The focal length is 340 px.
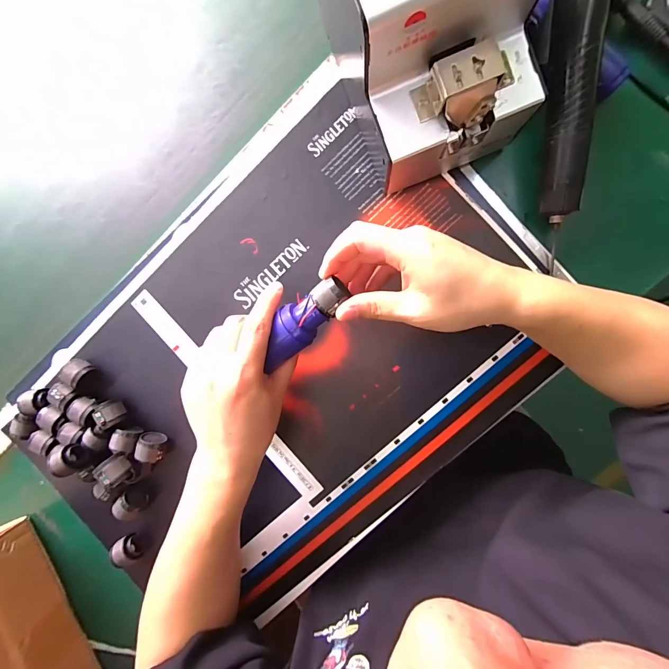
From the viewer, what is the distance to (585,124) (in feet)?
0.943

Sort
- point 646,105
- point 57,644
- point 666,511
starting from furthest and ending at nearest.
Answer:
point 57,644, point 646,105, point 666,511

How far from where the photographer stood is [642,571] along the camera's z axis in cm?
21.8

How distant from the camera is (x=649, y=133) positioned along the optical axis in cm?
32.5

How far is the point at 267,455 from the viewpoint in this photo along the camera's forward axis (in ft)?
1.230

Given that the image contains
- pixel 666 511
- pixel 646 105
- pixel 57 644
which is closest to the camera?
pixel 666 511

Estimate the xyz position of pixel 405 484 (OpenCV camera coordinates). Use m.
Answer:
(0.075, 0.159, 0.365)

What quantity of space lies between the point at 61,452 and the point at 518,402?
1.523 feet

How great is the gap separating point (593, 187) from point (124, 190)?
0.501 metres

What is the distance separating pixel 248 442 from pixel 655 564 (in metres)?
0.289

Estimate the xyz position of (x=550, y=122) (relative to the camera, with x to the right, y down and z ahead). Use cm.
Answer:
(18.8, -18.4, 29.9)

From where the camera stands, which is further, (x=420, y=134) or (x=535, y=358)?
(x=535, y=358)

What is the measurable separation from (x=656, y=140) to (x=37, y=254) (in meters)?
0.681

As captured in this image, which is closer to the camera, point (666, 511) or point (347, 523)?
point (666, 511)

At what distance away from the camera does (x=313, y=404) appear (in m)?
0.372

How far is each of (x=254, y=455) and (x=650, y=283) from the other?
1.323 feet

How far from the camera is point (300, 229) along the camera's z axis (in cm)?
35.9

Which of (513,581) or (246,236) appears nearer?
(513,581)

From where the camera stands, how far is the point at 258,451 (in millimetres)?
297

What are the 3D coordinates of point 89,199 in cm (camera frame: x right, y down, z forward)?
(-28.3, -15.6, 39.8)

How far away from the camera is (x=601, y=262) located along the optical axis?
1.140 feet

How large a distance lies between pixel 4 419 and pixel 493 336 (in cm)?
56.8

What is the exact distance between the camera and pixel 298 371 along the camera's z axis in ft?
1.198
